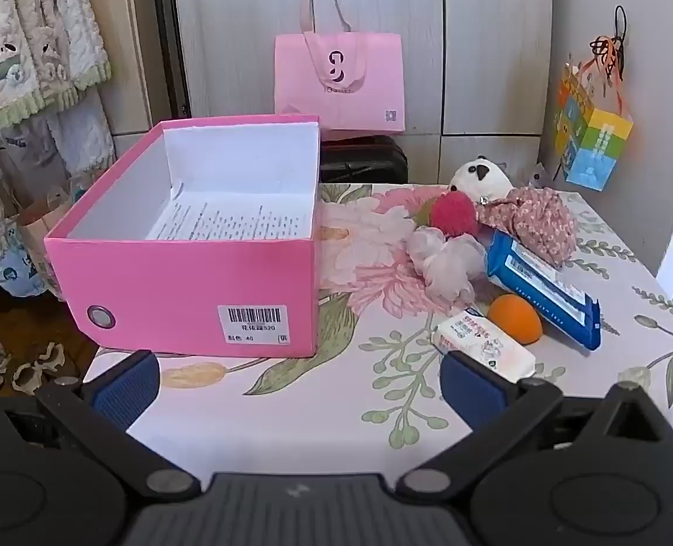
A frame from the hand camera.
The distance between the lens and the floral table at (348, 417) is 29.4cm.
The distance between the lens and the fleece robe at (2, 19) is 63.9cm.
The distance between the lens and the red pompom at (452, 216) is 42.0cm.
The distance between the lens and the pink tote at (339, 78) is 97.8cm.
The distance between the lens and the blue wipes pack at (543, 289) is 34.4cm.
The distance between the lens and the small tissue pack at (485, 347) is 31.8cm.
